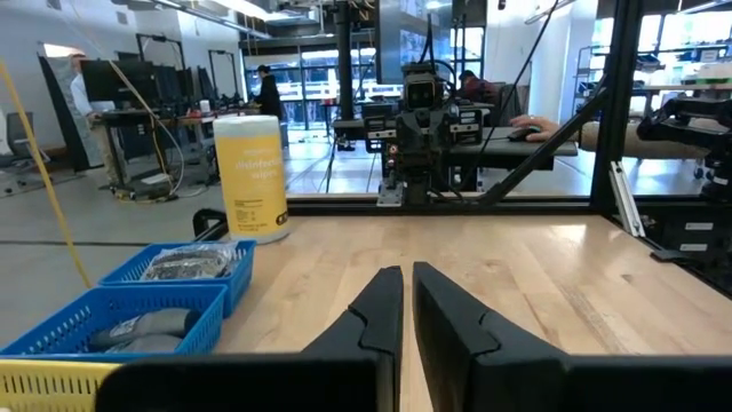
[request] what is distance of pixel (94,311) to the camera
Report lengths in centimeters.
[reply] 38.1 centimeters.
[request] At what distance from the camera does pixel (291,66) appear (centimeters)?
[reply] 477.8 centimeters.
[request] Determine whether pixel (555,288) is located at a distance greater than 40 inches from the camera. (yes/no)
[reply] No.
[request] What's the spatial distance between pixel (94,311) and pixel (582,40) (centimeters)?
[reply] 514.3 centimeters.
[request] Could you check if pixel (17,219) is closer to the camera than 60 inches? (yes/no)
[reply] No.
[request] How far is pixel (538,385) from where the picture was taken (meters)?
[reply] 0.041 meters.
